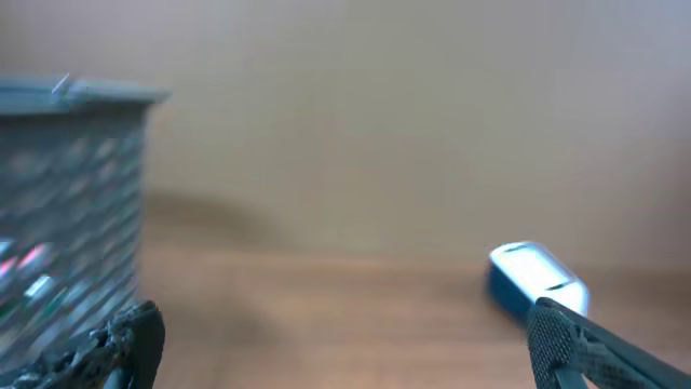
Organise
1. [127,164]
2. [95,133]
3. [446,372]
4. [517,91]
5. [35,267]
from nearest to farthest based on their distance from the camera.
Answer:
[35,267]
[95,133]
[127,164]
[446,372]
[517,91]

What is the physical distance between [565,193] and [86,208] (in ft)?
2.353

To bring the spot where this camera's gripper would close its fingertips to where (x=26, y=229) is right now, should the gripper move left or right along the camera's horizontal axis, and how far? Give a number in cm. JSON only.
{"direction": "left", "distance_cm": 19.5}

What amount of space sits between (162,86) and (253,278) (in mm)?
343

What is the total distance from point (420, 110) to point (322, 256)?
1.004ft

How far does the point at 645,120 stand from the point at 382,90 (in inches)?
18.46

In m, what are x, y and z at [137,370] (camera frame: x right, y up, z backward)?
(-0.049, -0.041, -0.082)

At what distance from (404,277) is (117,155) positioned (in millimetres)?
449

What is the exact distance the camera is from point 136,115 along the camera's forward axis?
0.980 feet

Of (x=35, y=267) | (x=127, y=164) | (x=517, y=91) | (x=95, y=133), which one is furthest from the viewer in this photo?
(x=517, y=91)

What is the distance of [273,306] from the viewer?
478mm

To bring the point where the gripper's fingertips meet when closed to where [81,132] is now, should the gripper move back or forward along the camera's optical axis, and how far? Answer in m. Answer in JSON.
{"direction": "forward", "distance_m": 0.145}

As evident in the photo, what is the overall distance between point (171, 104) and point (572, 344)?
24.84 inches

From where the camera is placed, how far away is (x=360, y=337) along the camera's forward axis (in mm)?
433

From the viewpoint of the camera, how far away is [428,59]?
569mm

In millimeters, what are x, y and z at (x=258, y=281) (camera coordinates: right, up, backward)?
(-133, -131, -533)

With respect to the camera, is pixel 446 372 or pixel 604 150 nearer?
pixel 446 372

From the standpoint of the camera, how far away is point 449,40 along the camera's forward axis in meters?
0.561

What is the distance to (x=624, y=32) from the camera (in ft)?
1.857

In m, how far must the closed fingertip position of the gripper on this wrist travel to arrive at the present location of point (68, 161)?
0.239

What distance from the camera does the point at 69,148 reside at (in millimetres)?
232

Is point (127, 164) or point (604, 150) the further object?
point (604, 150)

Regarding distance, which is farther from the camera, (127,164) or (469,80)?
(469,80)

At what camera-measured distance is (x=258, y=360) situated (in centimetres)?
38.3

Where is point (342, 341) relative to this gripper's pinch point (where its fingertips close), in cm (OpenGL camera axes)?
(-0.3, -14.4, -32.8)

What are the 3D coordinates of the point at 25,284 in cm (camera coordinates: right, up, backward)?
(-20.4, -5.7, -22.1)

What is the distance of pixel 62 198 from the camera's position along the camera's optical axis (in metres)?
0.236
